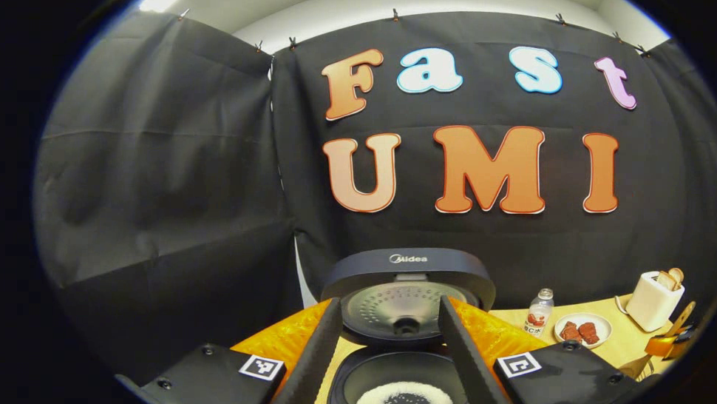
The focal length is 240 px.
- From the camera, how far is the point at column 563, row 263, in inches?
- 20.3 in from the camera.
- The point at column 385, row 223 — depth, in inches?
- It's about 34.1 in away.
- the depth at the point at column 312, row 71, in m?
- It's about 0.996 m away.
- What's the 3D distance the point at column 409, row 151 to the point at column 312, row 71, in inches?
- It's about 28.1 in.
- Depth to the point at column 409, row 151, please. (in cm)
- Estimated at 77.4 cm.
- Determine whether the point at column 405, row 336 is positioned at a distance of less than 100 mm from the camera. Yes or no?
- no
